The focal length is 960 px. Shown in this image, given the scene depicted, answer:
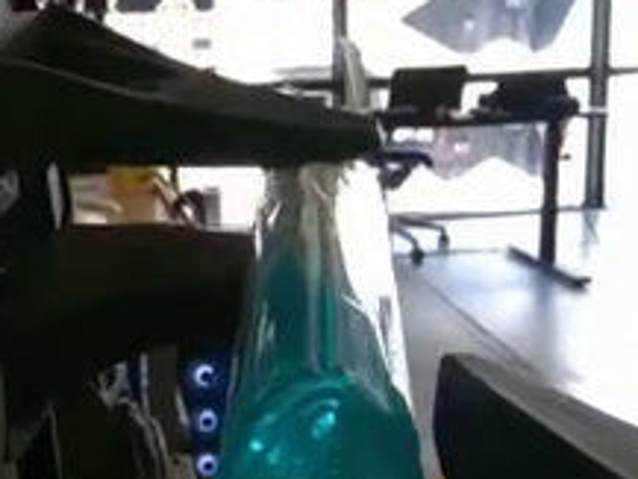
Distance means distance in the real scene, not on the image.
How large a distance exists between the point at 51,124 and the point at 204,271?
41 millimetres

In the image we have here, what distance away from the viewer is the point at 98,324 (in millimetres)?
172

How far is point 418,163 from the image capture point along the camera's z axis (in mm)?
4260

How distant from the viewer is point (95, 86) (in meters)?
0.15

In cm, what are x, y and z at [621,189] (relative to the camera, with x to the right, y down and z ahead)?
(132.7, -22.7, 461.0)

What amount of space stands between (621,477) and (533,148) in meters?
4.36

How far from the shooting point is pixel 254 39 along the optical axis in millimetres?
4155

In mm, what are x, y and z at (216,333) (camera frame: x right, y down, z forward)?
(-19, 17, 176)

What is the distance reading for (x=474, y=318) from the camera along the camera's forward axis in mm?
3680

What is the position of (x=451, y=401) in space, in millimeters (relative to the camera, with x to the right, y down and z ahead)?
(14, 17, 106)

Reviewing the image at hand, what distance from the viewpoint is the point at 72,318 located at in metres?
0.17

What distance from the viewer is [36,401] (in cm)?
17.1

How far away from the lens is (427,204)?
431.5 cm

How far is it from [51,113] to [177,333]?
48mm

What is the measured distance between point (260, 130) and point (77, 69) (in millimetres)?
39

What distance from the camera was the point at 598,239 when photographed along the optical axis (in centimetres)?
455.1
